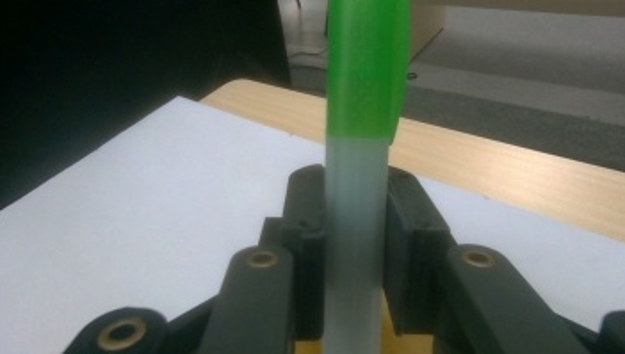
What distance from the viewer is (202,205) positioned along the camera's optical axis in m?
0.347

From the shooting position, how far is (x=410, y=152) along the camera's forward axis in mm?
385

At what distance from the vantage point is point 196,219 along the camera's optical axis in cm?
33.4

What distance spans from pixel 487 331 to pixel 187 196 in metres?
0.335

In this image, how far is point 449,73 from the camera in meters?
1.736

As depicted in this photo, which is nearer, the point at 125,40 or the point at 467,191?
the point at 467,191

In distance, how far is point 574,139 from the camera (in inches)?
51.91

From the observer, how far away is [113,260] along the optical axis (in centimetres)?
31.6

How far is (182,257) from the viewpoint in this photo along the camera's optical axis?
1.008 ft

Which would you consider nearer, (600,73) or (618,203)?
(618,203)

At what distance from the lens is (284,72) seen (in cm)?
138.8

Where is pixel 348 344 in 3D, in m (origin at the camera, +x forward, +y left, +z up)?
(0.091, -0.008, -0.039)

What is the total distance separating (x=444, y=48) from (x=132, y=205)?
1882 mm

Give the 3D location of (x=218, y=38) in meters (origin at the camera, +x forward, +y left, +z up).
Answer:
(1.168, 0.286, 0.422)

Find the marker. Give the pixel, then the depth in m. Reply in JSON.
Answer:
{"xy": [364, 136], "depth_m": 0.081}

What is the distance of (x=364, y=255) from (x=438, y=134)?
0.341 m

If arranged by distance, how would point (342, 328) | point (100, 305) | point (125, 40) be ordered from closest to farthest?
point (342, 328), point (100, 305), point (125, 40)

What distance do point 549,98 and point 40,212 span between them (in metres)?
1.673
